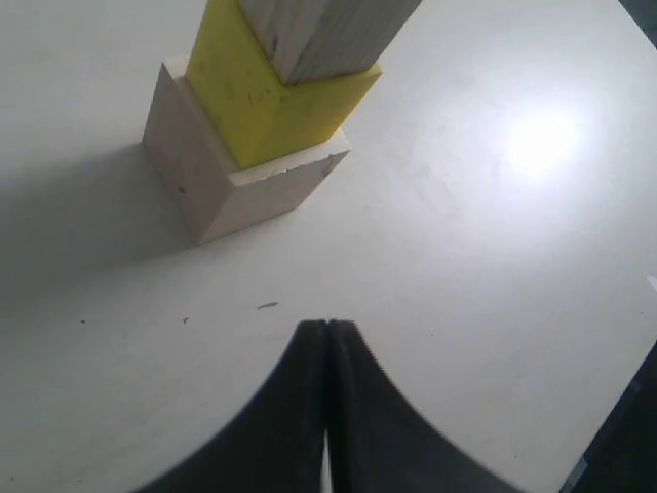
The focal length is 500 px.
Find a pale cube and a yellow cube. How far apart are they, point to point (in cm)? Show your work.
Pale cube: pixel (261, 198), depth ≈ 28.6 cm
Yellow cube: pixel (272, 98), depth ≈ 21.1 cm
Gap across the image ≈ 4.1 cm
Depth gap = 28.6 - 21.1 = 7.5 cm
Straight-line distance = √(gap across the image² + depth gap²) = √(4.1² + 7.5²) = 8.5 cm
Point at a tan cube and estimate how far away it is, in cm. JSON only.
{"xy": [323, 35], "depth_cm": 18.8}
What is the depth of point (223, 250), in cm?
31.8
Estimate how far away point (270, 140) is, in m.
0.239
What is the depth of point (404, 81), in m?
0.468
